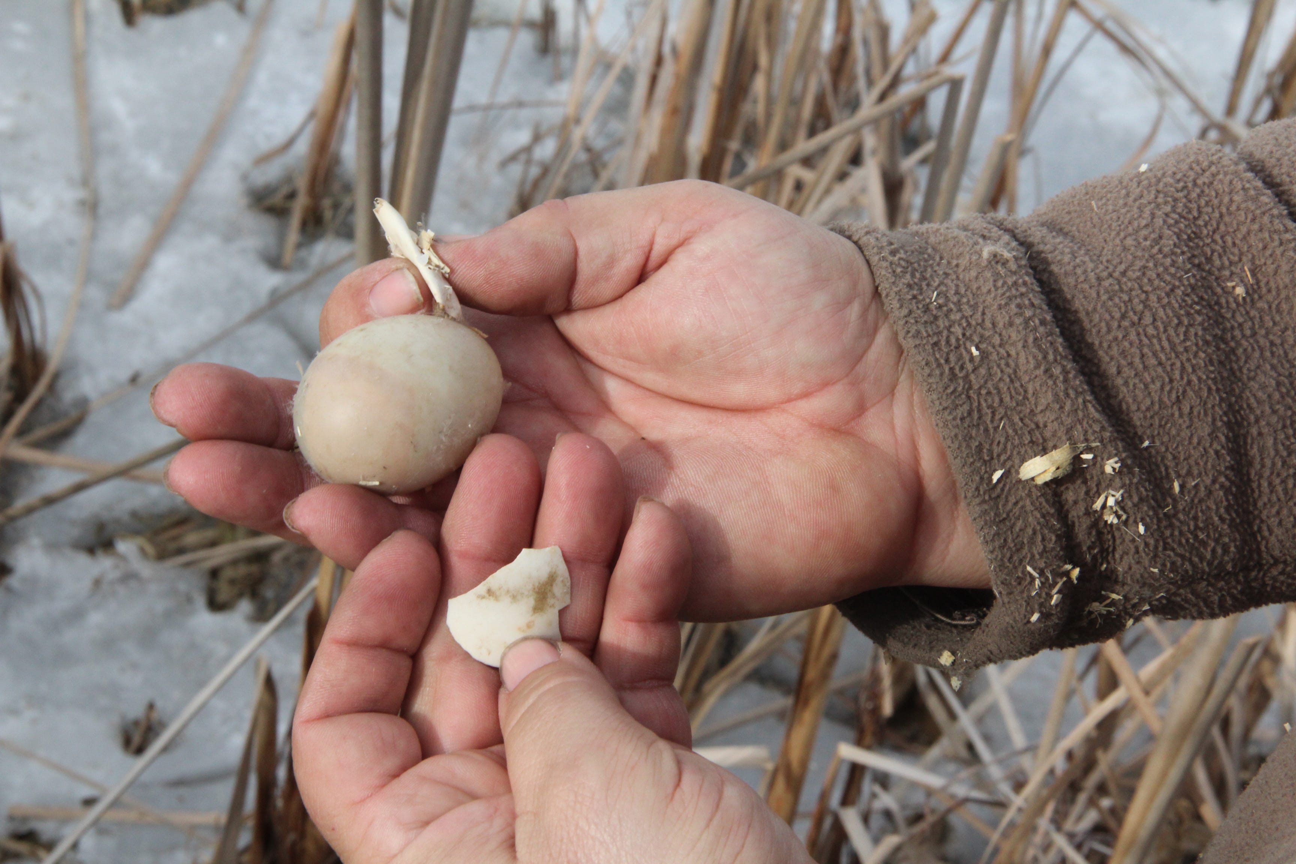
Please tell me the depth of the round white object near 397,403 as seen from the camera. Approx. 31.7 cm.
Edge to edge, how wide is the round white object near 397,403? Approx. 4.0 cm.
